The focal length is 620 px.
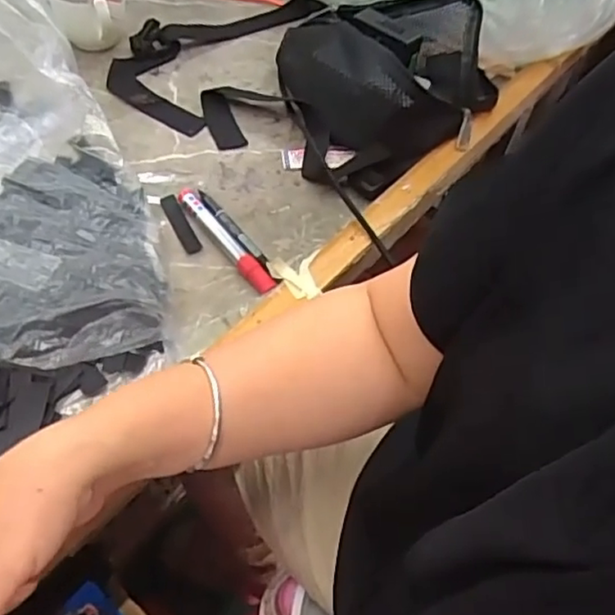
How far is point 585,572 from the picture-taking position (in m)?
0.226

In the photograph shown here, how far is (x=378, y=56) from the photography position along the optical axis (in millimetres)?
619

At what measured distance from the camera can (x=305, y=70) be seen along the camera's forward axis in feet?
2.169

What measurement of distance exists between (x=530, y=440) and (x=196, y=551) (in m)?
0.891

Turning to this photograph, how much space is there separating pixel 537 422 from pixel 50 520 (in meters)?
0.221

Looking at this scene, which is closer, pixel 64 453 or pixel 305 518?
pixel 64 453

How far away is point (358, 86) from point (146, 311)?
0.336 meters

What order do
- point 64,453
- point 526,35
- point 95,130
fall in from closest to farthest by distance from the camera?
point 64,453
point 95,130
point 526,35

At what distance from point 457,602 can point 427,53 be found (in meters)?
0.604

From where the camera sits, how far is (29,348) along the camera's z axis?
44.8cm

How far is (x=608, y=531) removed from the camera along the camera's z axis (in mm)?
221

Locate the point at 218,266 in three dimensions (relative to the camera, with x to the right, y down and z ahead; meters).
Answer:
(-0.078, -0.037, 0.540)

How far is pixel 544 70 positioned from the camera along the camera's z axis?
2.378 feet

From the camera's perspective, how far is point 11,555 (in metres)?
0.284

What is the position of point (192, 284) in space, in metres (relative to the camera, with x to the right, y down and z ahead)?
(-0.098, -0.020, 0.525)

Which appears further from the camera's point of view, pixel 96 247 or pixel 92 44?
pixel 92 44

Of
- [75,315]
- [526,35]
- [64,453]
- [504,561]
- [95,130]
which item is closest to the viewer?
[504,561]

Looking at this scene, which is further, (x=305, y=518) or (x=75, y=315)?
(x=305, y=518)

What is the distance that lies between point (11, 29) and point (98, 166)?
16.6cm

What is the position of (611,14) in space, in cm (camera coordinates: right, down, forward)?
(37.9, -36.7, 75.9)

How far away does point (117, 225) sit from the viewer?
52.8 centimetres

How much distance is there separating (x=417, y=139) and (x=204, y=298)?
281mm

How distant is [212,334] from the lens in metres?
0.493
